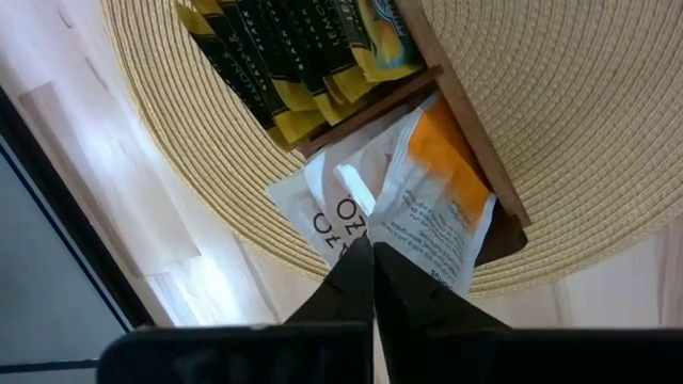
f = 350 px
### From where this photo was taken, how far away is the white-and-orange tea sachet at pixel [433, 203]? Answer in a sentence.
The z-distance from the camera to the white-and-orange tea sachet at pixel [433, 203] is 132 mm.

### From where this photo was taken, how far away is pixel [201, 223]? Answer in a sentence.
The z-distance from the camera to pixel [201, 223] is 269 mm.

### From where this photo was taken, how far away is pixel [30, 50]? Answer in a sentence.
The z-distance from the camera to pixel [30, 50] is 244 mm.

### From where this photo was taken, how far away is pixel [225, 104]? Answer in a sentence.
The z-distance from the camera to pixel [225, 104] is 222 mm.

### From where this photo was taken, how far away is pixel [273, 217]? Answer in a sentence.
The z-distance from the camera to pixel [273, 217] is 250 mm.

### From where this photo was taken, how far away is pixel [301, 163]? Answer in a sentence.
The z-distance from the camera to pixel [301, 163] is 227 mm.

